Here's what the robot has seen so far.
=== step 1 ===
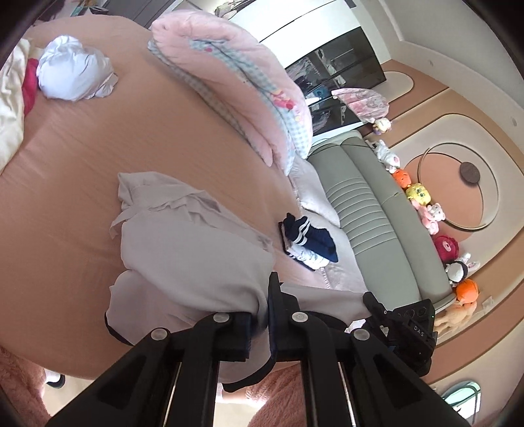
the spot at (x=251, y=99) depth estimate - 65.5cm
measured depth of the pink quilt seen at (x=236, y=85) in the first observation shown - 60.6cm
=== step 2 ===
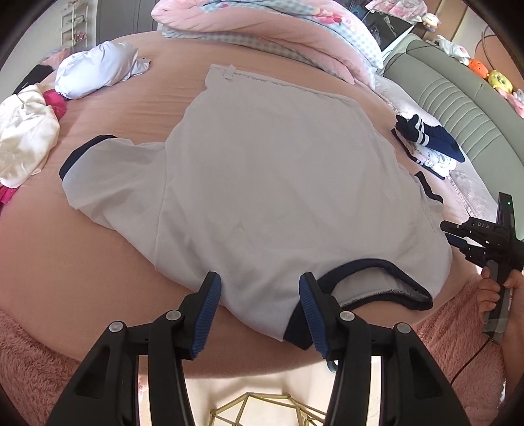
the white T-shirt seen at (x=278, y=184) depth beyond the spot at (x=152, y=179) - 3.8cm
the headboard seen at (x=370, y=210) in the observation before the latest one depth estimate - 111.8cm
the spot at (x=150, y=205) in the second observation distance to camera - 13.7cm
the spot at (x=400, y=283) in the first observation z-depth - 85.8cm
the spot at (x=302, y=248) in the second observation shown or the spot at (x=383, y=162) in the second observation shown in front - the spot at (x=302, y=248) in the second observation shown
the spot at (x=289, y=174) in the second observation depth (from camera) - 19.7cm
